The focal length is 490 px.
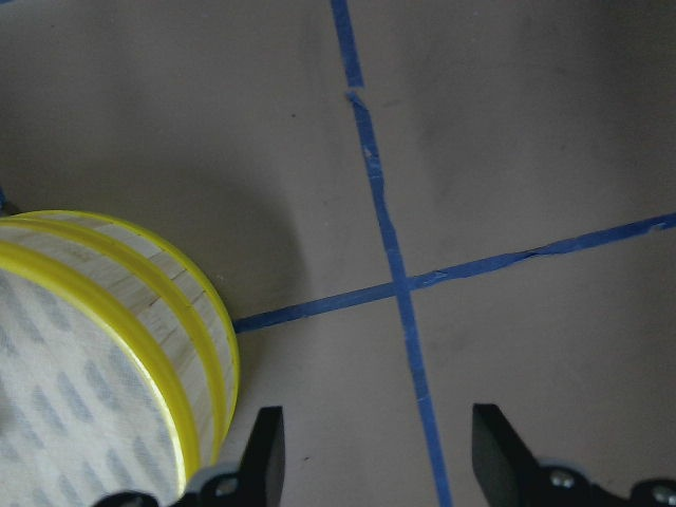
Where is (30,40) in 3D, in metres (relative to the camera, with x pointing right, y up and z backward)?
(-0.192, 0.132, -0.302)

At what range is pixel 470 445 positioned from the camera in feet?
1.181

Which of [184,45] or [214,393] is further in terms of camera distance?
[184,45]

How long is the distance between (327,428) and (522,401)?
14.1 cm

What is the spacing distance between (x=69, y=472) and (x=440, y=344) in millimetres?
237

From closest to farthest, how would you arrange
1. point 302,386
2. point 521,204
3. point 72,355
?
1. point 72,355
2. point 521,204
3. point 302,386

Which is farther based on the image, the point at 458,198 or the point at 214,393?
the point at 458,198

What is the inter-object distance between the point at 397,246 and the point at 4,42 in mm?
279

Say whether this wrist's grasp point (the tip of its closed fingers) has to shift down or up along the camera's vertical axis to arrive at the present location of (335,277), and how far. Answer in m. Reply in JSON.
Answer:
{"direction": "up", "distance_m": 0.041}

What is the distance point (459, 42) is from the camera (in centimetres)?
30.8

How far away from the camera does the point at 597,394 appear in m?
0.354

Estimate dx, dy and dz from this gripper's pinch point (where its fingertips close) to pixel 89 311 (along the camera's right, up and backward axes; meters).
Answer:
(-0.117, 0.033, -0.047)

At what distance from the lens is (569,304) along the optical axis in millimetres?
339

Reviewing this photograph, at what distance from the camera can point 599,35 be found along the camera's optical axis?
30.9 centimetres

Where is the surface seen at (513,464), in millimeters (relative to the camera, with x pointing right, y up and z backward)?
(41, -50, -117)

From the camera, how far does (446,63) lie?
0.311 metres

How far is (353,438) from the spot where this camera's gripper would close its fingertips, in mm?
211

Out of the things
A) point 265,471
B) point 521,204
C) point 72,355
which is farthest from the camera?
point 521,204

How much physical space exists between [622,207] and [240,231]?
255 mm

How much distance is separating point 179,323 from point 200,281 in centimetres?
6.6

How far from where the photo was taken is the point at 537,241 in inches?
13.00

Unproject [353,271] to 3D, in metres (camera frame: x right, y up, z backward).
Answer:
(0.009, -0.013, -0.334)

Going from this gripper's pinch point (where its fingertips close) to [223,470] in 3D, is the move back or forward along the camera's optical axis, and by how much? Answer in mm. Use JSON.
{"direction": "back", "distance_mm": 45}

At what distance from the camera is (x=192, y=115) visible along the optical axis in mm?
313

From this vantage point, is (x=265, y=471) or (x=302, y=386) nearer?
(x=265, y=471)

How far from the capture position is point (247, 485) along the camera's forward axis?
111 mm

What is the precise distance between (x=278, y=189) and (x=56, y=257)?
142 mm
